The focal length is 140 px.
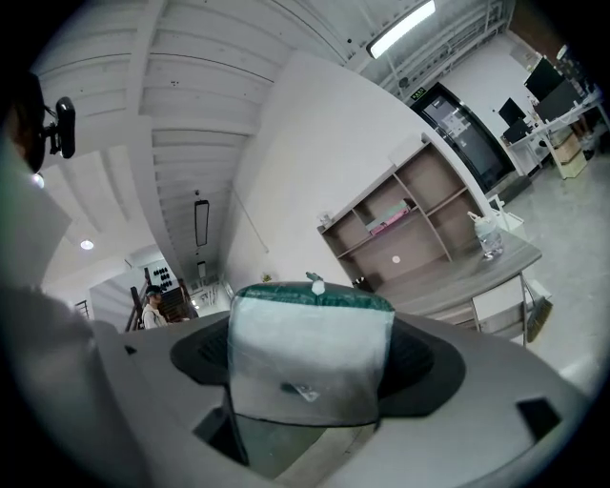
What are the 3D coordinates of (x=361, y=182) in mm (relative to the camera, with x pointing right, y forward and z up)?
(367, 893, 414)

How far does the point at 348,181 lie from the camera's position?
952mm

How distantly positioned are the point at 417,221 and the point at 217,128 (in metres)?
1.913

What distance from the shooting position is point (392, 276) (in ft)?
3.036

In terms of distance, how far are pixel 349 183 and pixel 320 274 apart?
0.856 m

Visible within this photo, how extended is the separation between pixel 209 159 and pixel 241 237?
1.344 metres

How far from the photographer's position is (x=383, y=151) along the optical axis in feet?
2.413

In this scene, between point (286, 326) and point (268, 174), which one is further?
point (268, 174)

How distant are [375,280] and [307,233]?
717 mm

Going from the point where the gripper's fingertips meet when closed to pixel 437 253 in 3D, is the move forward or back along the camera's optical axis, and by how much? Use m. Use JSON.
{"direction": "forward", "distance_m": 0.587}

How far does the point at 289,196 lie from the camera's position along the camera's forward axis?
1374mm

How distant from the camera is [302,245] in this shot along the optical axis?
1.437 m

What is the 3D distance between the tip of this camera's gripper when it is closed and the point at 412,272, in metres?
0.999

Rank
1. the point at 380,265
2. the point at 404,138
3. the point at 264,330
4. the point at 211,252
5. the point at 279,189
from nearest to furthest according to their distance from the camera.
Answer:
the point at 264,330
the point at 404,138
the point at 380,265
the point at 279,189
the point at 211,252

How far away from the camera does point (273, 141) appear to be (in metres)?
1.305

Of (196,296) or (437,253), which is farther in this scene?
(196,296)

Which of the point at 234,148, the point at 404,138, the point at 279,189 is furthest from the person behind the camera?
the point at 234,148

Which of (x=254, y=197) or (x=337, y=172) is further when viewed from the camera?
(x=254, y=197)

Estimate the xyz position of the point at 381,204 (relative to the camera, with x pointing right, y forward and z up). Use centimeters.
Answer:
(47.4, 84.0, 25.1)

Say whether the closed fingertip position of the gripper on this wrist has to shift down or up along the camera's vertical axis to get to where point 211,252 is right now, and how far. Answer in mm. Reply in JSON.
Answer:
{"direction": "down", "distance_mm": 181}

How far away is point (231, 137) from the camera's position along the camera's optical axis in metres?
1.463

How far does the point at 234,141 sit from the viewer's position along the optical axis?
1.541m

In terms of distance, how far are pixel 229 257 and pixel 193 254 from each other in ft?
3.474

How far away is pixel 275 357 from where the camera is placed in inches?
2.36

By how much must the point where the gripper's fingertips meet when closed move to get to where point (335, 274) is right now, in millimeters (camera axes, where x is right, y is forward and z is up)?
(265, 1151, -226)

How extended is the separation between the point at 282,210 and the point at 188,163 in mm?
1429

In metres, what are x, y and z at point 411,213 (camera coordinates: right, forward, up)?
(0.622, 0.743, 0.179)
